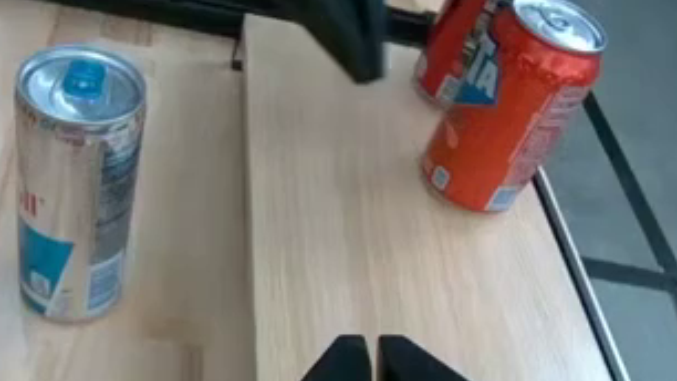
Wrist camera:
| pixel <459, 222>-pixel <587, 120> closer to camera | Pixel <459, 222>. |
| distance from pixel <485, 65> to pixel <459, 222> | 95 mm. |
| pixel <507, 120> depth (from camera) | 408 mm. |
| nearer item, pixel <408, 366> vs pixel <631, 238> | Pixel <408, 366>. |
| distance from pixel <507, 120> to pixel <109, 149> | 222 mm. |
